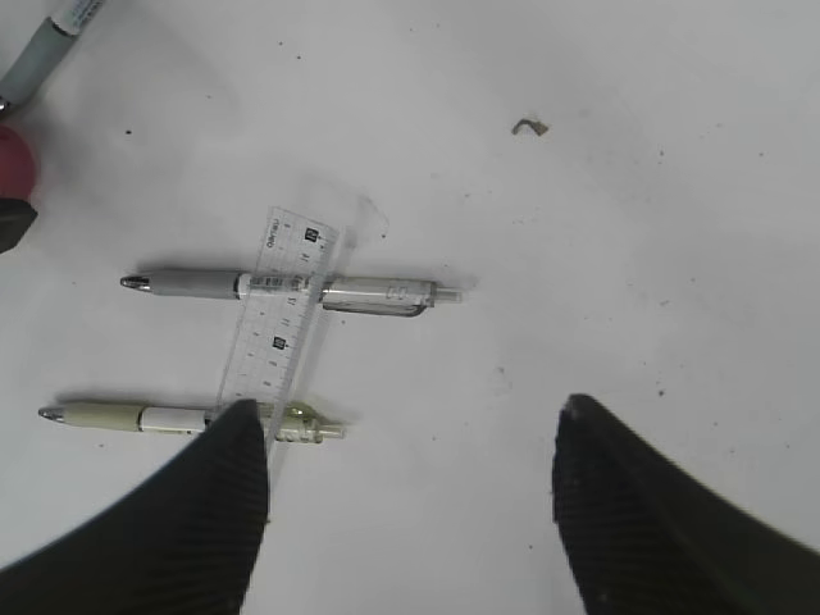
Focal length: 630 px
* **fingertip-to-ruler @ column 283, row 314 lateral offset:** Left 2.0 inches.
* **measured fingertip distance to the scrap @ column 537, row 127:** 6.1 inches.
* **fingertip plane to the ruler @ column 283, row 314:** 5.7 inches.
